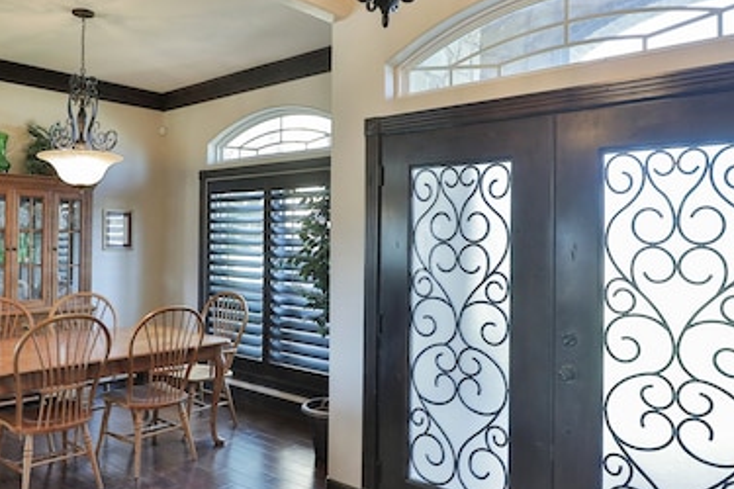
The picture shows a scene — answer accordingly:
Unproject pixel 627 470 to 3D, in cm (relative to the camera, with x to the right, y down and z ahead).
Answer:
(102, 89, 261)

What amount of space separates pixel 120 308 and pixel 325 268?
2.83 metres

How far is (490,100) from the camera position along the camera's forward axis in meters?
2.96

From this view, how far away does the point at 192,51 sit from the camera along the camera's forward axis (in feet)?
16.4

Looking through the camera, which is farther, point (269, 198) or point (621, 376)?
point (269, 198)

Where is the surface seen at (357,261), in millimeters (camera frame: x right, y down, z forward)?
(-63, 90, 3430)

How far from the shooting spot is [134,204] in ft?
20.1

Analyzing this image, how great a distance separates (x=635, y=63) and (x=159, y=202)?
16.2ft

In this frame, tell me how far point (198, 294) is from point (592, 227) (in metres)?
4.22

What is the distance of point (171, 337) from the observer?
13.7 feet

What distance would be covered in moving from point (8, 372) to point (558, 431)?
273 centimetres

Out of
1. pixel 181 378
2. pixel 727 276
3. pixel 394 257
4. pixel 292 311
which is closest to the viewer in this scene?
pixel 727 276

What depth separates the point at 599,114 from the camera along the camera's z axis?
2667 mm

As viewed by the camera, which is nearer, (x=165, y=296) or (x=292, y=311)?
(x=292, y=311)

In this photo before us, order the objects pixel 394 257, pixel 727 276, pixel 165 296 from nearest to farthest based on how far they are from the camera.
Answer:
pixel 727 276 < pixel 394 257 < pixel 165 296

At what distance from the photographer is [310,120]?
5.28 meters

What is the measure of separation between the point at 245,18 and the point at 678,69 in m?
2.82

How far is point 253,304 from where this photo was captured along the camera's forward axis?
554cm

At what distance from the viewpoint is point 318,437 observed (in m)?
4.02

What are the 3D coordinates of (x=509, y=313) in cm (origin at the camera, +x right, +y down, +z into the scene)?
(63, 31, 290)

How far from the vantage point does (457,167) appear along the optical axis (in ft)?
10.1

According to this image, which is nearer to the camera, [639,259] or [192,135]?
[639,259]

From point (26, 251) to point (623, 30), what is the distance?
4.61m
